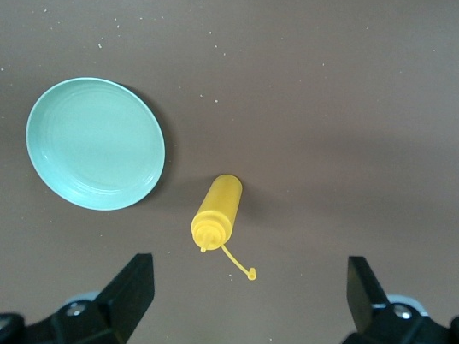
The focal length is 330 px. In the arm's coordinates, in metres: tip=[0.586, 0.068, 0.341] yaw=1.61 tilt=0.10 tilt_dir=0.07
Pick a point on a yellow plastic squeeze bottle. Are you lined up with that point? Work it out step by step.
Yellow plastic squeeze bottle: pixel (214, 222)
Where the gripper would land: (265, 133)
Offset right in the image ≈ -0.057 m
Offset up in the image ≈ -0.074 m
Image right, in the arm's axes = (cos(yaw), sin(yaw)) = (cos(1.61), sin(1.61)) = (-0.039, 0.999)
Image up, in the arm's axes = (-sin(yaw), cos(yaw)) = (-0.999, -0.039)
Move = offset right * image right + offset up * image up = -0.057 * (-0.039, 0.999) + (-0.074) * (-0.999, -0.039) = (0.076, -0.054) m
Target = tip + move = (0.586, 0.068) + (0.076, -0.054) = (0.662, 0.014) m
Distance to move = sqrt(0.076^2 + (-0.054)^2) = 0.093 m
Lined up (within 0.02 m)? 0.093 >= 0.02, so no
